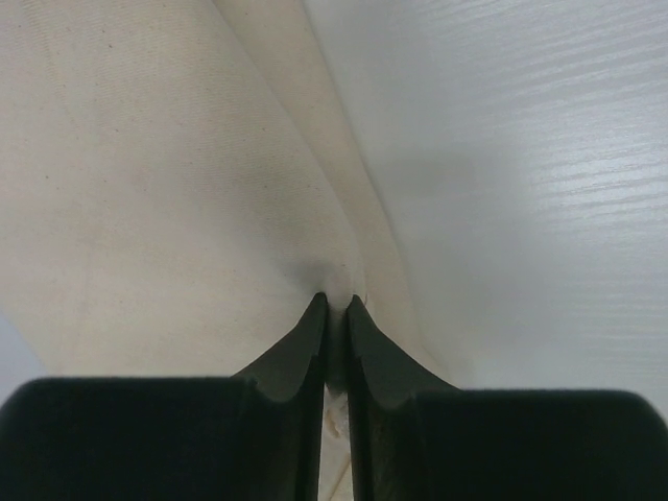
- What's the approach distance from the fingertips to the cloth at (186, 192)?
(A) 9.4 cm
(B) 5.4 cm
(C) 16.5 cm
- (B) 5.4 cm
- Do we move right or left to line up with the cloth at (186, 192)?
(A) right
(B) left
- (B) left
